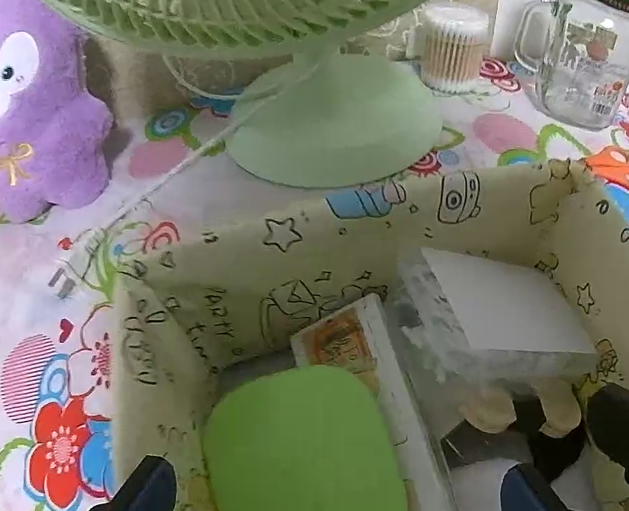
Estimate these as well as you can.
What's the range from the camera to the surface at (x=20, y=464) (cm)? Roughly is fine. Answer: 20 centimetres.
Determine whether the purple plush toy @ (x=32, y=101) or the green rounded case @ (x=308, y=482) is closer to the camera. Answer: The green rounded case.
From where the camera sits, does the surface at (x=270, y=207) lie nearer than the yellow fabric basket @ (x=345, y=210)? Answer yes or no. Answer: No.
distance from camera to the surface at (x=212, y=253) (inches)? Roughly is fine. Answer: 6 inches.
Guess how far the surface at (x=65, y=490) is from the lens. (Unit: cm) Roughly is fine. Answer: 18 centimetres.
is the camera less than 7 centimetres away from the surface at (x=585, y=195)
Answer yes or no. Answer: No.
